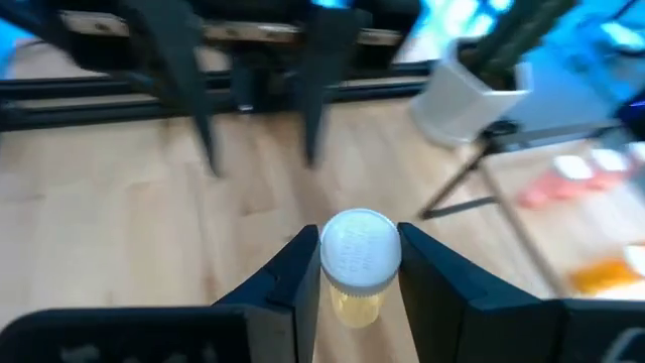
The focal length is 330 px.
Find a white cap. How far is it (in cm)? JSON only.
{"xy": [359, 236], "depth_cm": 9.7}
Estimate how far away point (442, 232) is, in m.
0.475
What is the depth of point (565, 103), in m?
2.310
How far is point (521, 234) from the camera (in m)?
0.327
